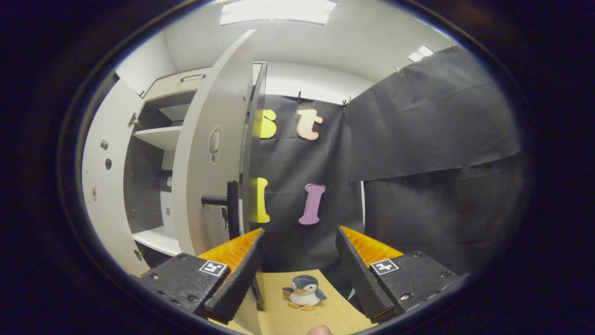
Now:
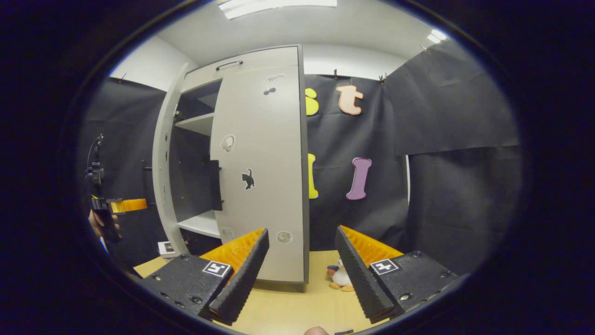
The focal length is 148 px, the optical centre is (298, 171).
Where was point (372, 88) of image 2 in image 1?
[333, 112]
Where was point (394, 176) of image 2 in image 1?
[348, 201]
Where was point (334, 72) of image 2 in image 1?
[299, 94]
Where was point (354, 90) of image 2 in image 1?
[314, 115]
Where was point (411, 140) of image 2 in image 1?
[367, 165]
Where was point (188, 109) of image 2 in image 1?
[149, 119]
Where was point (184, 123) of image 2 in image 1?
[144, 134]
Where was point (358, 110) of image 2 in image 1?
[315, 135]
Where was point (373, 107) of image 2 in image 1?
[331, 132]
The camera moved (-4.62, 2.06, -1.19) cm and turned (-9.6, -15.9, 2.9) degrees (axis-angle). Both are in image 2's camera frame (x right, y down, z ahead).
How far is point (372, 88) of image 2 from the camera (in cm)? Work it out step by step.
Match in image 1: (333, 112)
Lens distortion: too large to triangulate
Estimated depth ≈ 84.2 cm
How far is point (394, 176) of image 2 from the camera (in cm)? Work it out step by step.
Match in image 1: (348, 201)
Lens distortion: too large to triangulate
Estimated depth ≈ 83.4 cm
